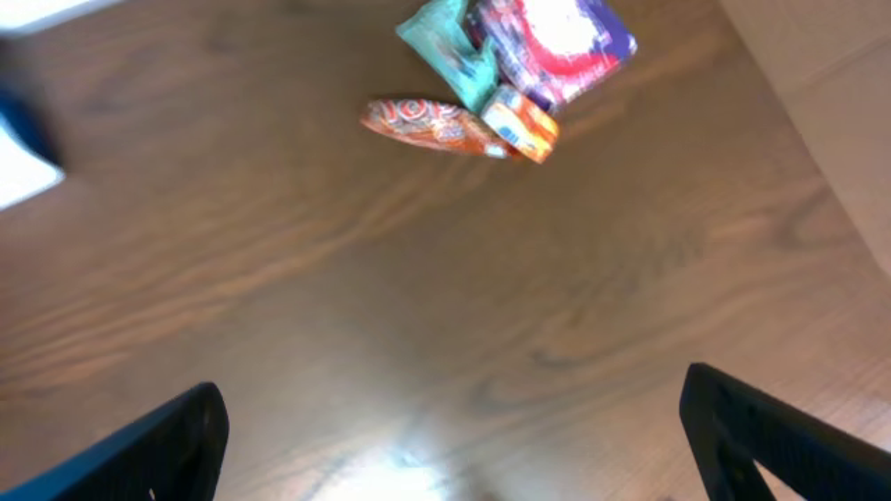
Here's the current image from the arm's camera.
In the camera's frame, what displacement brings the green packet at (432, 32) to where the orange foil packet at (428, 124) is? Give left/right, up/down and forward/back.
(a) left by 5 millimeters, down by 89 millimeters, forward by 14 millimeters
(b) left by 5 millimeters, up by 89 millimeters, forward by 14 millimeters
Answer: (a) left by 5 millimeters, down by 89 millimeters, forward by 14 millimeters
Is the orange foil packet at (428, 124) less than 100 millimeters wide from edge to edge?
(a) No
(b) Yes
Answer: (b) Yes
